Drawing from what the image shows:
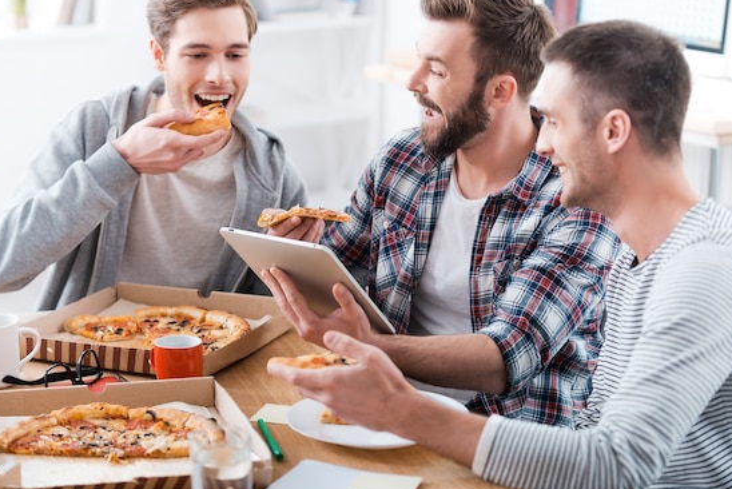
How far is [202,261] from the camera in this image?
8.78ft

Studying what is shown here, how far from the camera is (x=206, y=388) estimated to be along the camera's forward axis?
6.04 feet

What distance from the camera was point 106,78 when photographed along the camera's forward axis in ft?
16.3

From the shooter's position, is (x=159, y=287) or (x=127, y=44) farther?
(x=127, y=44)

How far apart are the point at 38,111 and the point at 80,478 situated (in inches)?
137

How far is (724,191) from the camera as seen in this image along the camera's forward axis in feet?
13.3

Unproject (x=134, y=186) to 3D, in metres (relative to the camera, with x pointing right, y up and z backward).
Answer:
(-0.48, 0.12, -2.47)

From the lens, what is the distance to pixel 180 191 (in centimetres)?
266

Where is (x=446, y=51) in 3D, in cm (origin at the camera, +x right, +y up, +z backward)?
(17, 40, -244)

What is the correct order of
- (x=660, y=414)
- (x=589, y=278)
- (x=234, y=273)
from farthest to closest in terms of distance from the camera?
1. (x=234, y=273)
2. (x=589, y=278)
3. (x=660, y=414)

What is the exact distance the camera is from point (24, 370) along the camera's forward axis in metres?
2.04

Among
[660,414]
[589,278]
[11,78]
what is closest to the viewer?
[660,414]

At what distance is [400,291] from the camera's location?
8.03 feet

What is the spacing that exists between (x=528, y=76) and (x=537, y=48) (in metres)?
0.06

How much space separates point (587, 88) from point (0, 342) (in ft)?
3.37

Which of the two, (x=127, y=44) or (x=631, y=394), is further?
(x=127, y=44)

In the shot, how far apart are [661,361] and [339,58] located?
4108 mm

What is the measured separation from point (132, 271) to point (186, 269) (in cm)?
12

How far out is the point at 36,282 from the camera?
4.84 m

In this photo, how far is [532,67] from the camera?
2.47m

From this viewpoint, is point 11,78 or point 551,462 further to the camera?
point 11,78

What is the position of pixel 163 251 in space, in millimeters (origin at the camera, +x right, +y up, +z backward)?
(-454, -16, -2658)

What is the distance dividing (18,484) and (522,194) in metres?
1.17
